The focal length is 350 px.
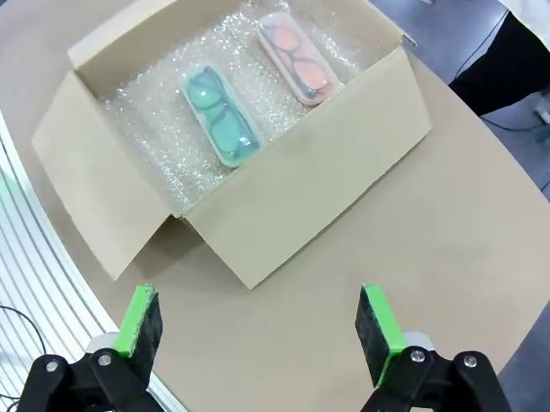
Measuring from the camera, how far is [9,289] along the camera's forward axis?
1.800 ft

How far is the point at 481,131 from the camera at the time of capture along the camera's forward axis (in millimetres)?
481

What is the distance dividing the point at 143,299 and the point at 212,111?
35.7 cm

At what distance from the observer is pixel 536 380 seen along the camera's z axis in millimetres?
1090

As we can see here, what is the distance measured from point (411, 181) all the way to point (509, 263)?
19.8cm

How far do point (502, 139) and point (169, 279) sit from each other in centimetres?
157.4

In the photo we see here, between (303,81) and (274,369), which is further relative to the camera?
(303,81)

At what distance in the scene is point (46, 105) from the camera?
0.486 m

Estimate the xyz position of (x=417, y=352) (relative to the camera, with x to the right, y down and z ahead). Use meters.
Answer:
(0.043, 0.044, 0.094)

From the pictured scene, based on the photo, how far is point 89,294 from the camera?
0.550 metres

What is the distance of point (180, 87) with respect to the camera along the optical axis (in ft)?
1.569

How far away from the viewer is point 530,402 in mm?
1066

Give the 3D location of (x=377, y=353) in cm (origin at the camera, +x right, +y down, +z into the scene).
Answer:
(3.4, 5.0, 10.7)

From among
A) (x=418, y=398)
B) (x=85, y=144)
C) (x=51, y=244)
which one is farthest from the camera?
(x=51, y=244)

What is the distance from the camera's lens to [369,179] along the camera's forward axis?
432mm

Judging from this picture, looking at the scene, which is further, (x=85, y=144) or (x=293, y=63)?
(x=293, y=63)

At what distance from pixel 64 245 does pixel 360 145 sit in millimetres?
422

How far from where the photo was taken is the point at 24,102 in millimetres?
489

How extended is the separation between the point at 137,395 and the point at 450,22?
220.2 centimetres

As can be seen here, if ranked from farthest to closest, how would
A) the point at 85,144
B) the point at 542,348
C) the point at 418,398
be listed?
the point at 542,348 > the point at 85,144 > the point at 418,398

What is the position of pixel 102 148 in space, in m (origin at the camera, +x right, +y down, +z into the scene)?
(-0.194, -0.064, 0.358)

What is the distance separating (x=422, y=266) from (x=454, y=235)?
2.67 inches

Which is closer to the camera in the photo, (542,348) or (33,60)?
(33,60)
